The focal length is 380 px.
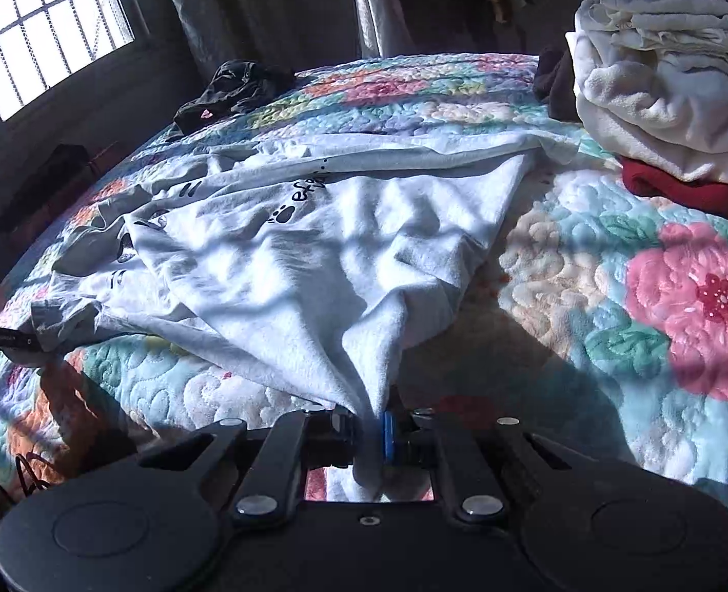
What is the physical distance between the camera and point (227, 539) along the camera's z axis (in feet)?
0.157

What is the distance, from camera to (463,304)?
0.255 m

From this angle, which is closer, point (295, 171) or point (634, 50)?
point (634, 50)

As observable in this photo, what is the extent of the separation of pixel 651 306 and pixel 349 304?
21.5cm

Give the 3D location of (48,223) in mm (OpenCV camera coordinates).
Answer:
(-805, -195, 719)

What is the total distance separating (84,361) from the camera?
297mm

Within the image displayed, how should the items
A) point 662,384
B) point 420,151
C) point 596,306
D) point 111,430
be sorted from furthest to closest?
point 420,151 → point 111,430 → point 596,306 → point 662,384

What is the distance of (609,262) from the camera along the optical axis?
9.73 inches

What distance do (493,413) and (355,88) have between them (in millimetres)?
643

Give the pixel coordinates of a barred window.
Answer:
(39, 29)

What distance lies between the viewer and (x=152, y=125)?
117.0 centimetres

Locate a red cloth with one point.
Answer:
[702, 193]

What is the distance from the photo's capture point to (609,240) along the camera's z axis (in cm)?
25.8

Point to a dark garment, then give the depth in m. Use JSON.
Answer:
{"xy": [234, 89], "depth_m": 0.819}

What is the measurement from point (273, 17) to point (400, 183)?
1328mm

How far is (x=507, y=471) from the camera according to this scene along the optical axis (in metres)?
0.072

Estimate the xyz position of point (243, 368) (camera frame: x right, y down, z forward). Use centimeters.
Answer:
(-7.9, 4.8, 24.1)

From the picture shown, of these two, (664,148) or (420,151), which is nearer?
(664,148)

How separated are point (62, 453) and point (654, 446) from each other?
465mm

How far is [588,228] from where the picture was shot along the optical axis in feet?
0.891
